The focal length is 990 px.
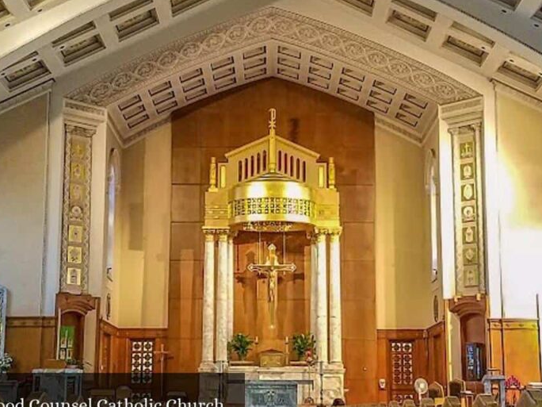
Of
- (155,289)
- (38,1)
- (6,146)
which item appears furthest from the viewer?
(155,289)

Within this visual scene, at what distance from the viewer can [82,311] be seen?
1686cm

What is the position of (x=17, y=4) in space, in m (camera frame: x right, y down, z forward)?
(-3.56, -2.80, 13.91)

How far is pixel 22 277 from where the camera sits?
16.5m

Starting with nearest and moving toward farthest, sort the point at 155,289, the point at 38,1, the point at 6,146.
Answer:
the point at 38,1 < the point at 6,146 < the point at 155,289

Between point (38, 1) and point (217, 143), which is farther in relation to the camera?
point (217, 143)

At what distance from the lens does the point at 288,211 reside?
1873cm

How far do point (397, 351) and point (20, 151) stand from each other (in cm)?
834

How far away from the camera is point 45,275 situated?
54.2ft

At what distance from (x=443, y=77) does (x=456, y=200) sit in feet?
7.11

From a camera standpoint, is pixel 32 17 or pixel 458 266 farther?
pixel 458 266

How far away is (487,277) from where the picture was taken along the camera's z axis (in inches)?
653

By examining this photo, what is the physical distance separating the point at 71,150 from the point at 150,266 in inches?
147

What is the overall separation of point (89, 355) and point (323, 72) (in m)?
7.06

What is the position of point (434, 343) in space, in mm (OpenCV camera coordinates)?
(3139, 2675, 18960)

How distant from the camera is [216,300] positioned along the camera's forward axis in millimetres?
19319

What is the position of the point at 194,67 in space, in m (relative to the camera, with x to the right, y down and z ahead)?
(-1.40, -2.49, 18.07)

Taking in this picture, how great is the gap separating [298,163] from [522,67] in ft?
17.4

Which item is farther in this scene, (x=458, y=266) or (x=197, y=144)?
(x=197, y=144)

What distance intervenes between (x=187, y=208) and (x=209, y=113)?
2.05 m

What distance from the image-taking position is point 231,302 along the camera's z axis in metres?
19.4

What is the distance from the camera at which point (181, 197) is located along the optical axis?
2039cm

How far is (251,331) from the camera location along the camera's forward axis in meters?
19.8
